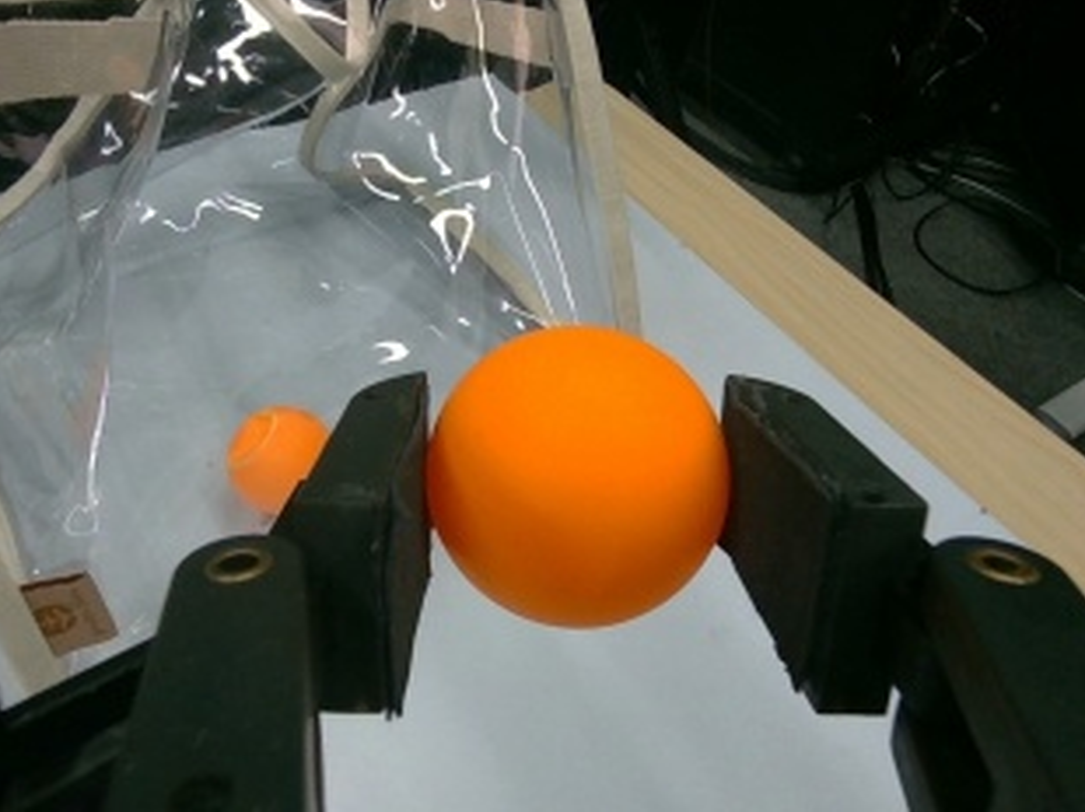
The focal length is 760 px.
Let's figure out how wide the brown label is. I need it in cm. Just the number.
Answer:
1.8
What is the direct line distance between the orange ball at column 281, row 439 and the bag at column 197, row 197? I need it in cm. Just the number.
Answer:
19.6
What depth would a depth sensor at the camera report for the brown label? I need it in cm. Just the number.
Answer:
22.6
